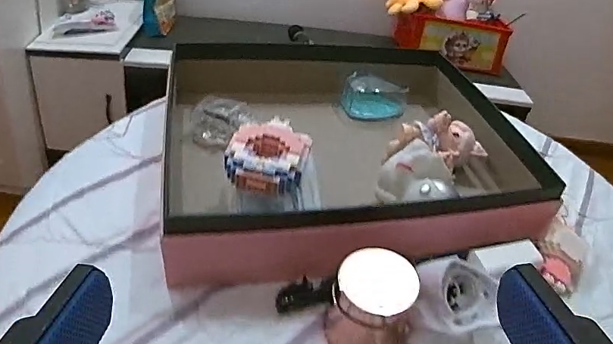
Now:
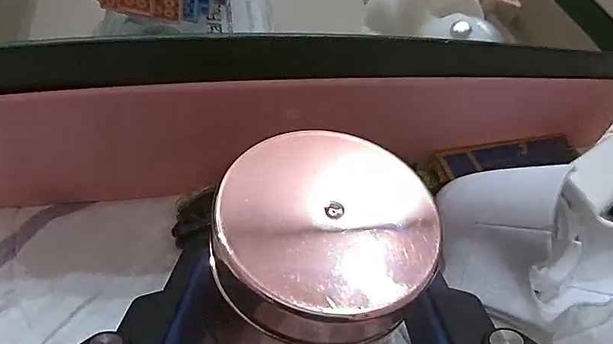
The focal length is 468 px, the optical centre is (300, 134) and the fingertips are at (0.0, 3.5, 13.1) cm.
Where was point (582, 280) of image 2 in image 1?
[485, 314]
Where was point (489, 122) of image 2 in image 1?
[441, 239]
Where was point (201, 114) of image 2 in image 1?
[292, 243]
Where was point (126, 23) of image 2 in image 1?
[250, 198]
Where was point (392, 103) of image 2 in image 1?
[385, 234]
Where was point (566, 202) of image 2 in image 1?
[472, 275]
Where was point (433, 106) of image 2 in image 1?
[407, 234]
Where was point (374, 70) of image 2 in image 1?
[374, 222]
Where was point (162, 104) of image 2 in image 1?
[275, 239]
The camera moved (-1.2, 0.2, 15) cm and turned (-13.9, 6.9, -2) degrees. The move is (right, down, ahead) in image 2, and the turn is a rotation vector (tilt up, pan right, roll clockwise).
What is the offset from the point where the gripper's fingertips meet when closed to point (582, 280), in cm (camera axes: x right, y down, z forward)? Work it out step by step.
Match in image 1: (485, 314)
Lens distortion: significant, but it mostly cancels in the depth
Corrected for the turn = (485, 314) rotated by (13.9, -6.9, 2) degrees = (410, 193)
Parallax in x = 410 - 582 = -172 px
Pixels from centre = 410 - 300 = 110 px
Depth = (focal length · move right - pixels from centre · move ahead) / parallax = (468 · (-1.2) - 110 · 15) / (-172) = (-561.6 - 1650) / (-172) = -2211.6 / (-172) = 12.9 cm
Right of the camera ≈ 9.4 cm
Down from the camera ≈ 4.8 cm
Offset = (right, down, depth) - fingertips = (9.4, 4.8, 12.9) - (0.0, 3.5, 13.1) = (9.4, 1.3, -0.2) cm
Between the fingers? no
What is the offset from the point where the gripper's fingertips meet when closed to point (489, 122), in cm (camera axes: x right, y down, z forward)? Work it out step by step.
Match in image 1: (441, 239)
Lens distortion: small
Corrected for the turn = (441, 239) rotated by (13.9, -6.9, 2) degrees = (377, 126)
Parallax in x = 377 - 489 = -112 px
Pixels from centre = 377 - 300 = 77 px
Depth = (focal length · move right - pixels from centre · move ahead) / parallax = (468 · (-1.2) - 77 · 15) / (-112) = (-561.6 - 1155) / (-112) = -1716.6 / (-112) = 15.3 cm
Right of the camera ≈ 6.6 cm
Down from the camera ≈ -0.4 cm
Offset = (right, down, depth) - fingertips = (6.6, -0.4, 15.3) - (0.0, 3.5, 13.1) = (6.6, -3.9, 2.2) cm
Between the fingers? no
